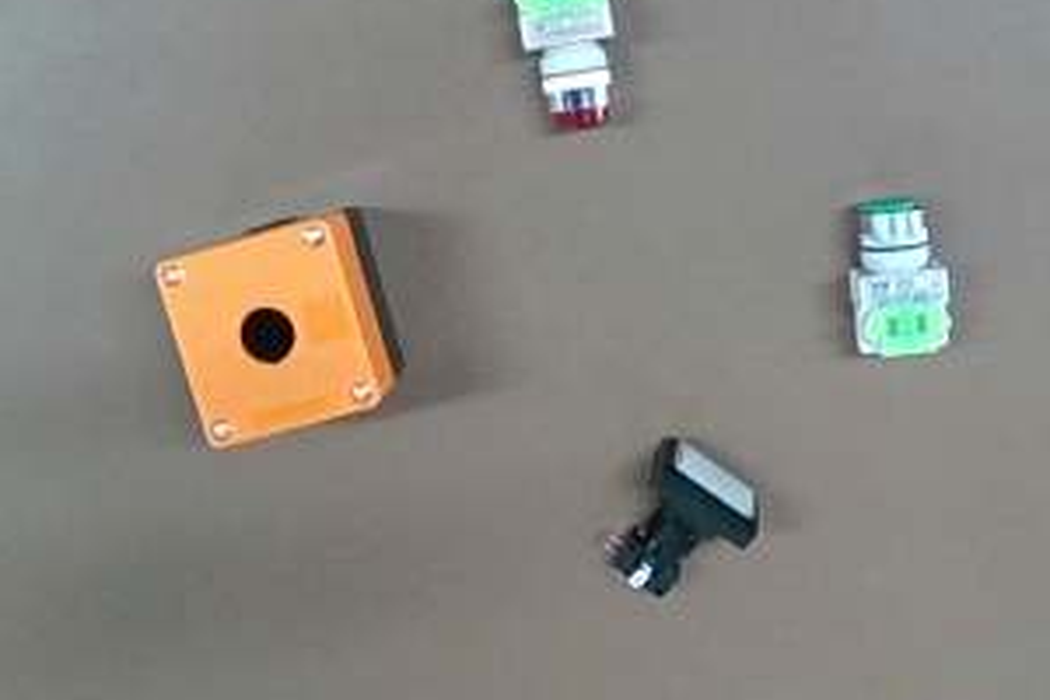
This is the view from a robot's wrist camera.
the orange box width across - 3.2 in
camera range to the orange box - 21.2 in
